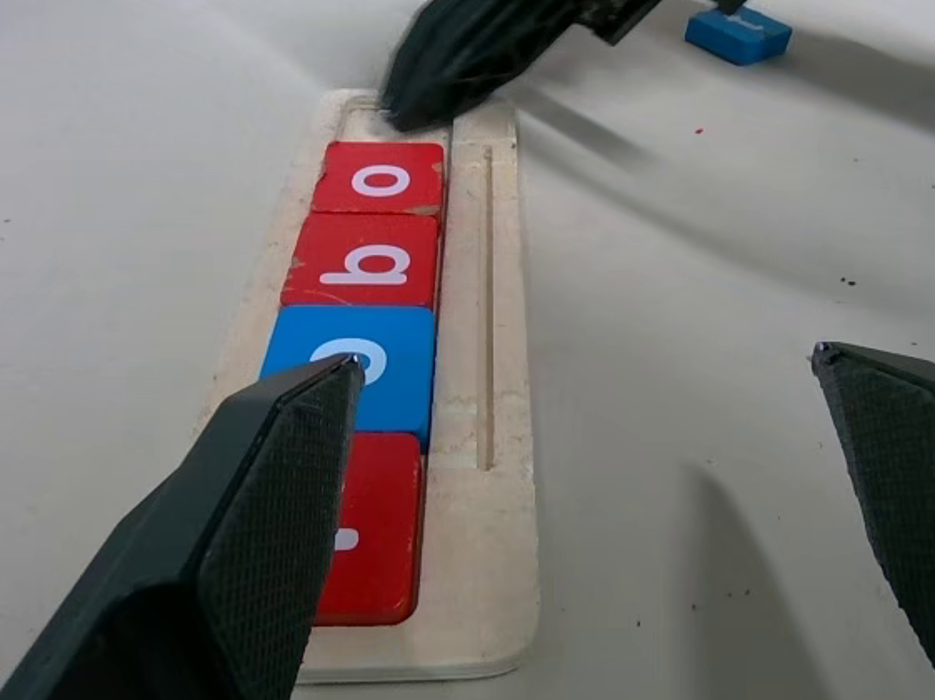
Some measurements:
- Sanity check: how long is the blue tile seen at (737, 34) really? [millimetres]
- 39 millimetres
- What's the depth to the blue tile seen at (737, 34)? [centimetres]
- 24.8 centimetres
